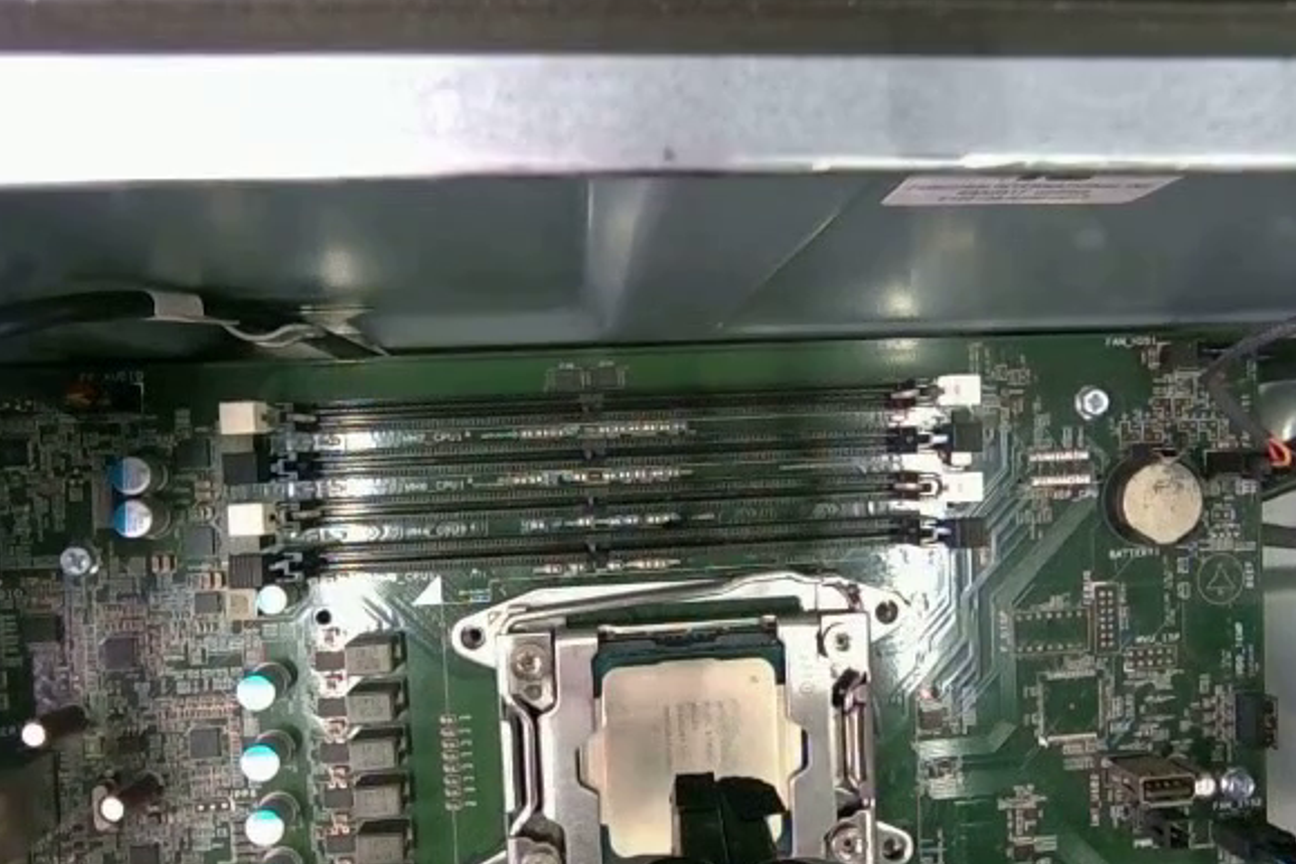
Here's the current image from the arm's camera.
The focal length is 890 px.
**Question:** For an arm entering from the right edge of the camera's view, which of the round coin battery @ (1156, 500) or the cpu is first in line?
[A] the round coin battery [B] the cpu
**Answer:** A

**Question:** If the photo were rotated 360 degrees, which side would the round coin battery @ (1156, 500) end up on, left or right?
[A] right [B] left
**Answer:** A

